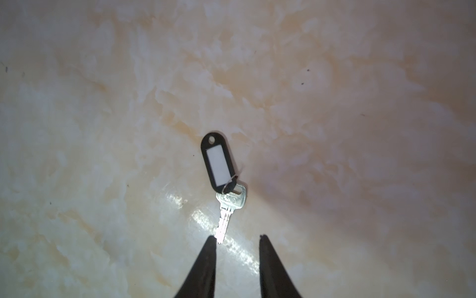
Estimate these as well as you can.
(1) The metal key won't move. To reach it, does the black oblong plastic tag go up or down in the image?
Solution: Down
(2) quick one: gripper goes right, does it move away from the black oblong plastic tag?
Solution: Yep
